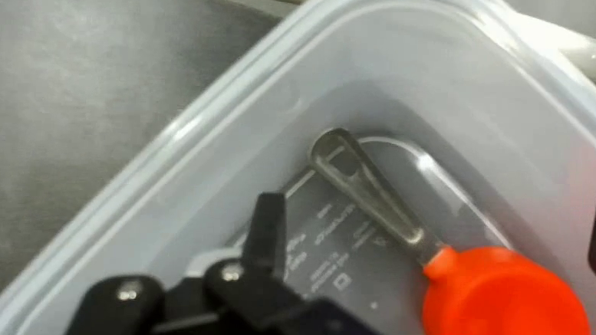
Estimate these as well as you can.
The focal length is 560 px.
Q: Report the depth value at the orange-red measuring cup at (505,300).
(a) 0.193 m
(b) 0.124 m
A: a
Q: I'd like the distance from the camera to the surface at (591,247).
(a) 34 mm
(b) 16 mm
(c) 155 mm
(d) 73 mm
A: c
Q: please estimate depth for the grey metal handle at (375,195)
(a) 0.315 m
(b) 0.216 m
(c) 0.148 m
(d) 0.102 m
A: b
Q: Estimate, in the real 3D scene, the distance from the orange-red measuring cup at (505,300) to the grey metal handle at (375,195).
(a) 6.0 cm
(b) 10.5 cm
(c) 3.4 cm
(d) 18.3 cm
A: a
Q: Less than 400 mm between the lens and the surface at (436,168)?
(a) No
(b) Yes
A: b
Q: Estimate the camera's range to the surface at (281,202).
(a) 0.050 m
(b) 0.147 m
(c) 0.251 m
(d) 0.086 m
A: b
